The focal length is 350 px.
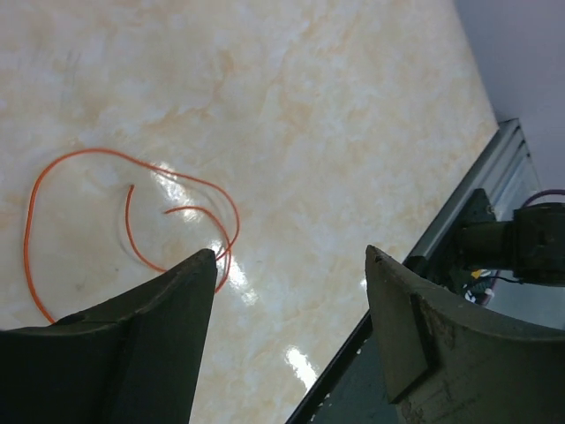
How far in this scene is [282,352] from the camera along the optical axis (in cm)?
29.6

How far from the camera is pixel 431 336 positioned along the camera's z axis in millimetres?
79

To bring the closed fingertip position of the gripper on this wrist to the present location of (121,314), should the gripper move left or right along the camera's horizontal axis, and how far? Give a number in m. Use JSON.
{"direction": "left", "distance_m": 0.039}

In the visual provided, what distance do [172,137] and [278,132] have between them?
96mm

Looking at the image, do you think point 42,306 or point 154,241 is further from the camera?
point 154,241

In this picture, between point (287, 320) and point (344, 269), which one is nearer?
point (287, 320)

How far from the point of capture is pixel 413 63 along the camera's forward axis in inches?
17.54

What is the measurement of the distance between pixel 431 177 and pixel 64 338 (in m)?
0.46

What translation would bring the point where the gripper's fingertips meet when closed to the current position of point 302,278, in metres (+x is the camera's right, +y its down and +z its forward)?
(0.013, 0.041, 0.165)

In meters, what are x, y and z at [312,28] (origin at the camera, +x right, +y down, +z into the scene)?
(0.025, -0.184, 0.343)

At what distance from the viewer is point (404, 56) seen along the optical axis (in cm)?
43.4

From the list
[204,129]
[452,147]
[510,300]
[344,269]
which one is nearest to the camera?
[204,129]

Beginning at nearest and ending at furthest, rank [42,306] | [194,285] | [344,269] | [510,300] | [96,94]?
[194,285], [42,306], [96,94], [344,269], [510,300]

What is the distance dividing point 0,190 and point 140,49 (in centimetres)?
12.9

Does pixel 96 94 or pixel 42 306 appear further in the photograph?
pixel 96 94

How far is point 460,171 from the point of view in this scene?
1.630 feet

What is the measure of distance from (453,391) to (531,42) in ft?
2.21

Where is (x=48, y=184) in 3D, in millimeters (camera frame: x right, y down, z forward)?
(-144, -17, 206)

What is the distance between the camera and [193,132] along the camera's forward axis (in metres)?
0.26

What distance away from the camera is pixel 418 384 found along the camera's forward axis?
0.287ft

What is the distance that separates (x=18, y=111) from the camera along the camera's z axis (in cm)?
20.0

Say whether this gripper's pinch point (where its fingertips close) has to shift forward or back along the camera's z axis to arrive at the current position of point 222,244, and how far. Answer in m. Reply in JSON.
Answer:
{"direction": "forward", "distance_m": 0.122}

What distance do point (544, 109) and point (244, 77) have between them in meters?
0.57

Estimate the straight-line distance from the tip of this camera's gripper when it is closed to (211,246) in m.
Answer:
0.13

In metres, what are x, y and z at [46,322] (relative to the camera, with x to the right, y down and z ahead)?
(-0.142, 0.065, 0.201)

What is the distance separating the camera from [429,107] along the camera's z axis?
460 mm

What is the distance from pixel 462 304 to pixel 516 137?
66.9 centimetres
